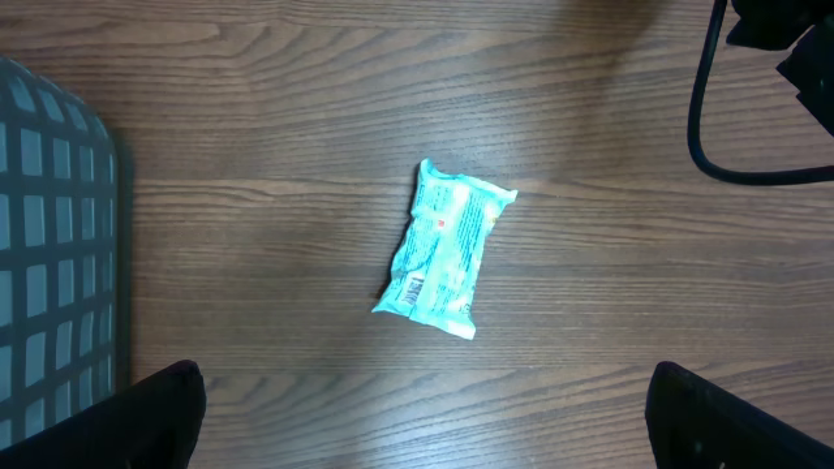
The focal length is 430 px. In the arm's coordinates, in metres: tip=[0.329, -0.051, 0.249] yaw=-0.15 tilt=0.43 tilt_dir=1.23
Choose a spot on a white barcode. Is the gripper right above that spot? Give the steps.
White barcode: pixel (415, 285)
Going straight down, the gripper lands at: (390, 268)
Error right in the image ≈ 0.019 m
Error up in the image ≈ -0.012 m
Image right, in the arm's axes = (cos(yaw), sin(yaw)) = (cos(-0.15), sin(-0.15)) = (0.989, -0.149)
Image up, in the arm's axes = (-sin(yaw), cos(yaw)) = (0.149, 0.989)
Move = error right × image right + error up × image up = 0.019 × (0.989, -0.149) + (-0.012) × (0.149, 0.989) = (0.017, -0.015) m
New position = tip + move = (0.329, -0.051) + (0.017, -0.015) = (0.346, -0.066) m
Distance to move = √(0.017² + (-0.015)²) = 0.023 m
Lined up (within 0.02 m)? 0.023 ≥ 0.02, so no
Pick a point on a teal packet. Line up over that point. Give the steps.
Teal packet: pixel (459, 206)
Going straight down, the gripper lands at: (390, 268)
Error right in the image ≈ 0.052 m
Error up in the image ≈ 0.049 m
Image right, in the arm's axes = (cos(yaw), sin(yaw)) = (cos(-0.15), sin(-0.15)) = (0.989, -0.149)
Image up, in the arm's axes = (-sin(yaw), cos(yaw)) = (0.149, 0.989)
Move = error right × image right + error up × image up = 0.052 × (0.989, -0.149) + 0.049 × (0.149, 0.989) = (0.059, 0.041) m
New position = tip + move = (0.329, -0.051) + (0.059, 0.041) = (0.388, -0.010) m
Distance to move = √(0.059² + 0.041²) = 0.072 m
Already lined up (within 0.02 m)? 0.072 ≥ 0.02, so no
